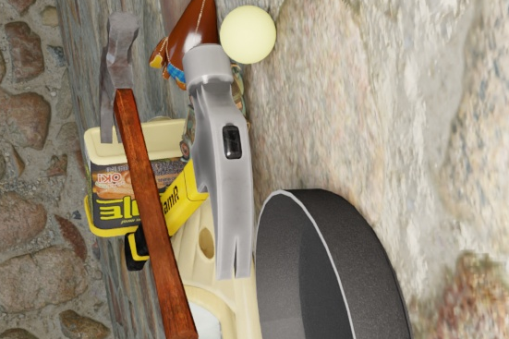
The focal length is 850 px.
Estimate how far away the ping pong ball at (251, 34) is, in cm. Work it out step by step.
Edge pixels: (247, 5), (247, 64)
Actual span ≈ 4.2 cm
Apparent span = 64 - 5 = 59 px
Distance = focal length · actual span / apparent span = 850 · 4.2 / 59 = 60.5 cm
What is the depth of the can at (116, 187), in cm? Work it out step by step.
Edge pixels: (96, 126), (97, 236)
Actual span ≈ 12.1 cm
Apparent span = √((97 - 96)² + (236 - 126)²) = 110 px
Distance = focal length · actual span / apparent span = 850 · 12.1 / 110 = 93.5 cm
